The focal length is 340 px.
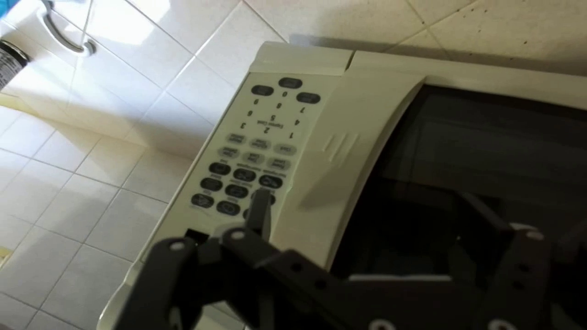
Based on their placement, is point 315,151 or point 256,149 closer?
point 315,151

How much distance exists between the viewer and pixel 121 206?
0.598 m

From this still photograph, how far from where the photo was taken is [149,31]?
1.181ft

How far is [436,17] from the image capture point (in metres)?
0.240

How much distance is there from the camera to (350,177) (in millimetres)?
176

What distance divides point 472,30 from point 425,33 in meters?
0.031

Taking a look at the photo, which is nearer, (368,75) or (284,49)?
(368,75)

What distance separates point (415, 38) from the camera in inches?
10.22

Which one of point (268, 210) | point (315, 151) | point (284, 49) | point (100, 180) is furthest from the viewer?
point (100, 180)

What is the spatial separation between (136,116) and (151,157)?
112 mm

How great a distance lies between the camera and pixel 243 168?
21.7cm

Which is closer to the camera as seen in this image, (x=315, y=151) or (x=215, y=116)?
(x=315, y=151)

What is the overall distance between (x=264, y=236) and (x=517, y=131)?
0.181 meters

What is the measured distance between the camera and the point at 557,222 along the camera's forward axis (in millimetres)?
183

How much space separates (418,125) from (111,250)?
53.6cm

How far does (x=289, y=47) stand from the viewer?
0.272 m

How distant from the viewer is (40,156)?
0.670 metres

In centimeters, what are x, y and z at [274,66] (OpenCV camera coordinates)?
(-1.7, -7.8, 26.3)

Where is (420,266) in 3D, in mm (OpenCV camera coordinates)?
(66, 53, 178)

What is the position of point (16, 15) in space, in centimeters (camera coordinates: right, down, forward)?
(-35.2, -19.0, 42.4)

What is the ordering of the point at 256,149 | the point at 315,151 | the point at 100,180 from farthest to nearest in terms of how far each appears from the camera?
1. the point at 100,180
2. the point at 256,149
3. the point at 315,151

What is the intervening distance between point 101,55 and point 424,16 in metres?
0.393

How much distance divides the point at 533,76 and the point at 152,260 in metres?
0.255
